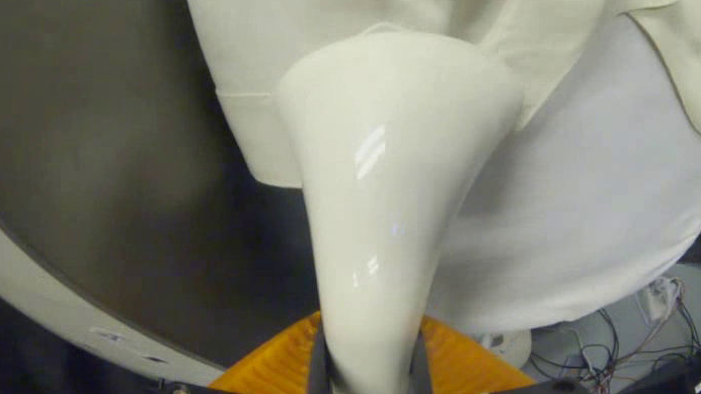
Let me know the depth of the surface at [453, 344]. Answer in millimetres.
approximately 111 mm
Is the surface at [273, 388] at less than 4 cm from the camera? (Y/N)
N
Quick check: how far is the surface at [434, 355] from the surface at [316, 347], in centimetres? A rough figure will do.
approximately 4 cm
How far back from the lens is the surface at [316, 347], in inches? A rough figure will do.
approximately 5 in
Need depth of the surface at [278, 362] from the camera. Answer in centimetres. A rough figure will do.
approximately 10 cm
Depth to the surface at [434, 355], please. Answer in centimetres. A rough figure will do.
approximately 11 cm
